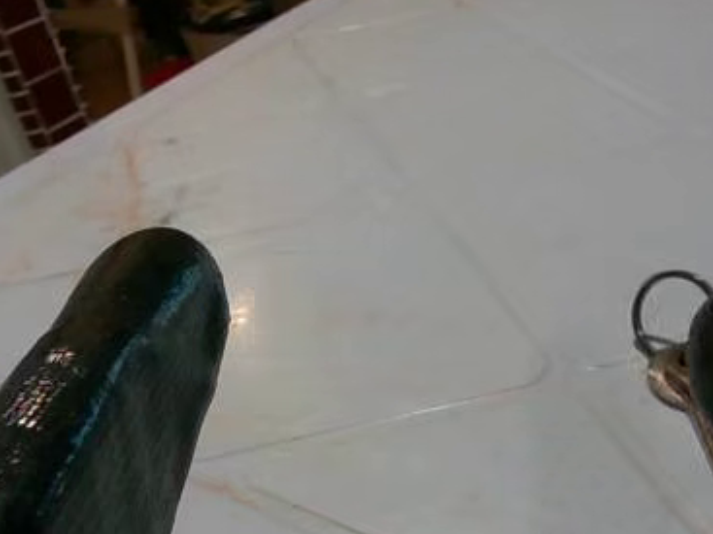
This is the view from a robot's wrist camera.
**Question:** Looking at this photo, what's the depth of pixel x=41, y=463?
A) 0.06 m
B) 0.03 m
C) 0.02 m
D) 0.01 m
**Answer:** A

**Question:** What is the depth value of pixel x=568, y=152?
A) 0.68 m
B) 0.33 m
C) 1.40 m
**Answer:** B

**Question:** In this picture, how far from the camera is pixel x=354, y=377?
A) 0.24 m
B) 0.51 m
C) 0.35 m
**Answer:** A

**Question:** depth from camera for pixel x=605, y=233
A) 0.28 m
B) 0.15 m
**Answer:** A

**Question:** Range to pixel x=539, y=134?
A) 1.13 m
B) 0.63 m
C) 0.35 m
**Answer:** C

**Question:** Estimate how far from the lens pixel x=294, y=204 is.
A) 0.51 m
B) 0.34 m
**Answer:** B

